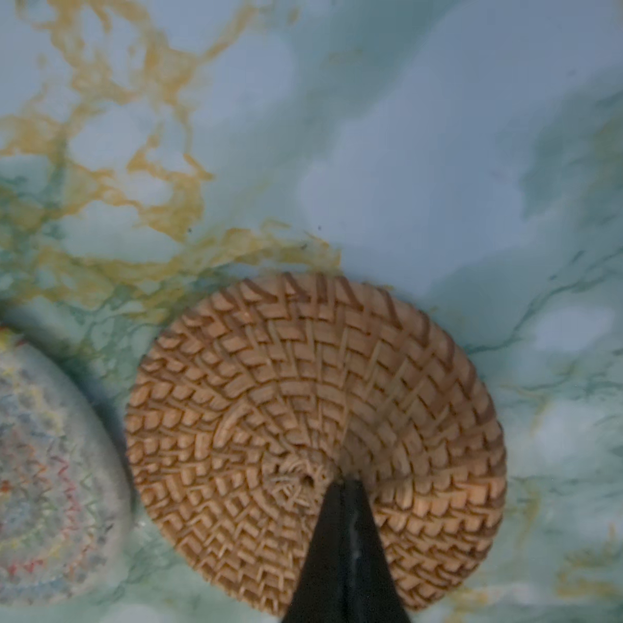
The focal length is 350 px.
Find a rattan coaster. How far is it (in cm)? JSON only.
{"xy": [303, 381], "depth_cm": 8.8}
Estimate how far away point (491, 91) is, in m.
0.07
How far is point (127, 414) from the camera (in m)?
0.10
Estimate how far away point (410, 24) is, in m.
0.07
